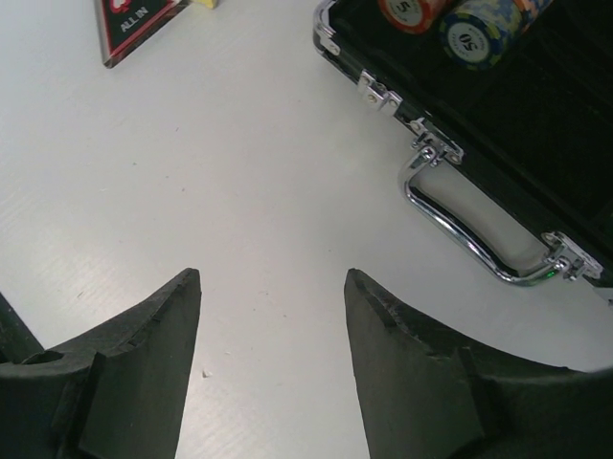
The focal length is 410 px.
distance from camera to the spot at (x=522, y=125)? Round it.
I'd estimate 26 cm.
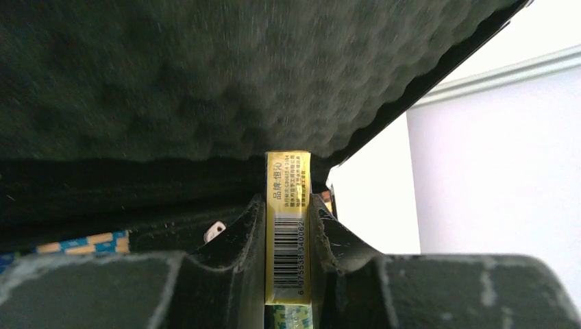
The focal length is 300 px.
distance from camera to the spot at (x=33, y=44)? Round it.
I'd estimate 9 cm.
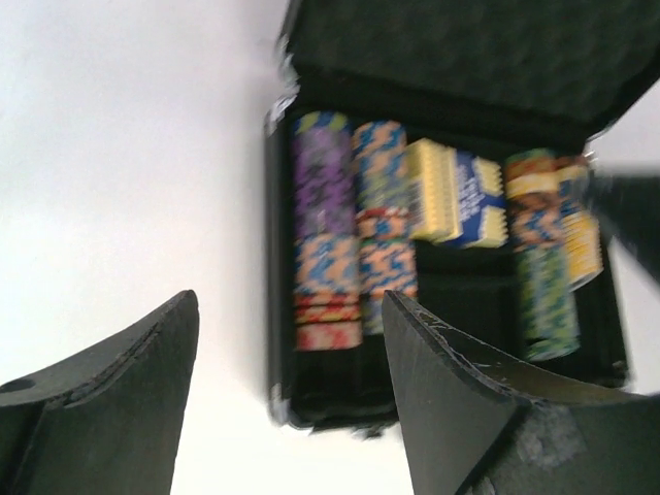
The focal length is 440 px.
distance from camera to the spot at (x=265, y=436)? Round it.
I'd estimate 27 cm.
